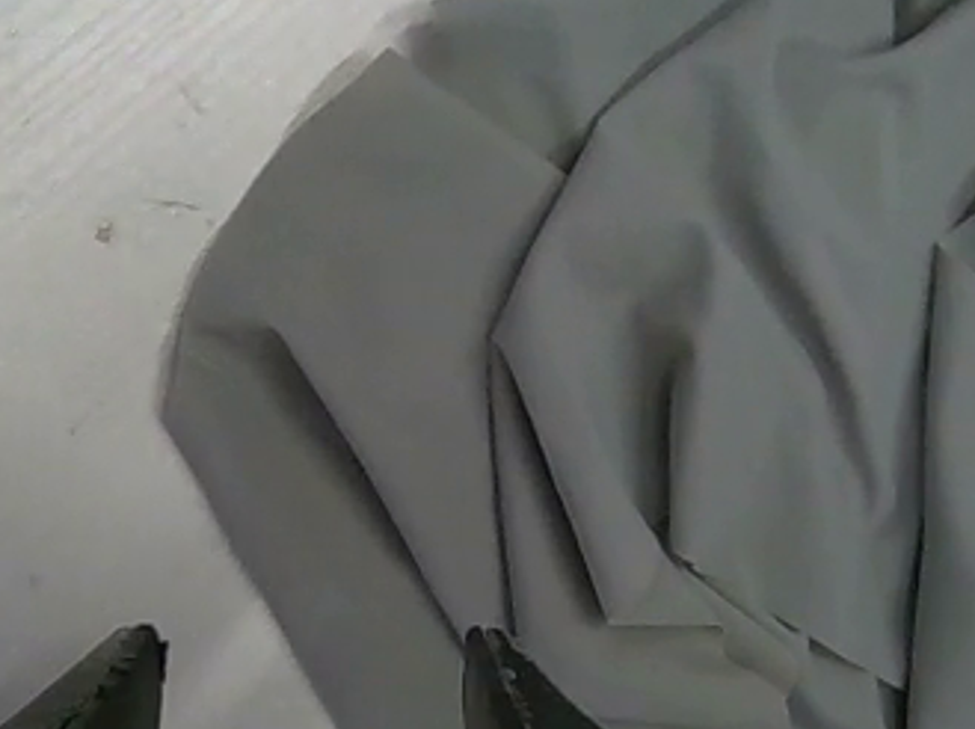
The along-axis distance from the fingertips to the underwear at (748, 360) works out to 8.3 cm.
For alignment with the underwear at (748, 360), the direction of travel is right.
